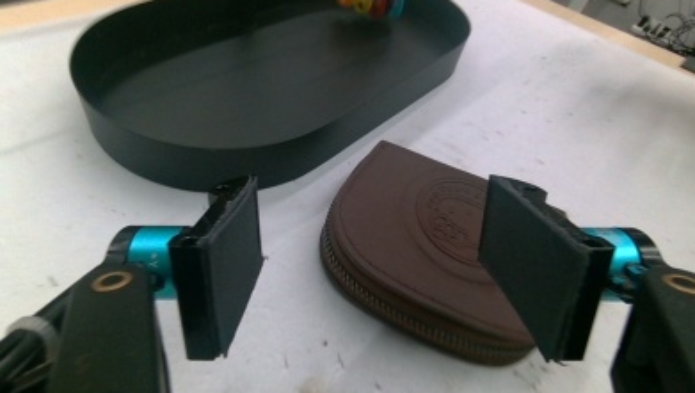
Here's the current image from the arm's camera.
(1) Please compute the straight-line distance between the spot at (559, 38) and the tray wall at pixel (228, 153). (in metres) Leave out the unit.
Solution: 0.385
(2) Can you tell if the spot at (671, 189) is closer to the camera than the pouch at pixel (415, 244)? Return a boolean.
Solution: false
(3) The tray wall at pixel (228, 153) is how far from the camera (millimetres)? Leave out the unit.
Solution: 172
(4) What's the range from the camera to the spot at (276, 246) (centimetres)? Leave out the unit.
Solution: 17.8
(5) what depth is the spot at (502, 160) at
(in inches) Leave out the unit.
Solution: 9.8
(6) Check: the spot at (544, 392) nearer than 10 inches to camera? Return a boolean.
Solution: true
